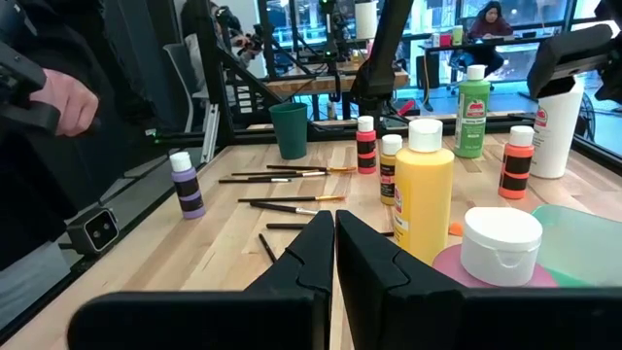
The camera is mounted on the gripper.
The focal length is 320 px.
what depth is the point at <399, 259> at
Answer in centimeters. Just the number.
7.1
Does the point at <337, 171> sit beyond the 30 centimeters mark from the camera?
Yes
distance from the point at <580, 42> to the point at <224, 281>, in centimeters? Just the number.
37.2
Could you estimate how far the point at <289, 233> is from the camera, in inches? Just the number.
16.7
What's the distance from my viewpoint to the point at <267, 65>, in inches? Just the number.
78.4
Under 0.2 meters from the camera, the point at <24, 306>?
No
